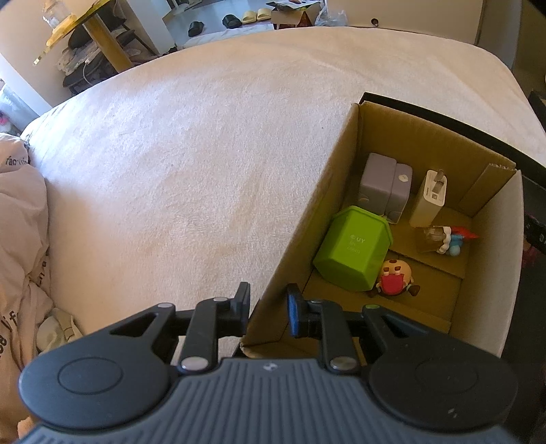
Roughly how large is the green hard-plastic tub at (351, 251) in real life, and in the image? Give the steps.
Actual size ≈ 5.9 cm
Edge pixels: (337, 286), (370, 211)
Apparent size = sqrt((370 - 337)^2 + (286 - 211)^2) = 82 px
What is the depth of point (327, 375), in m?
0.06
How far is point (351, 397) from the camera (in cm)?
4.6
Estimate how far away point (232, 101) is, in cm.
32.9
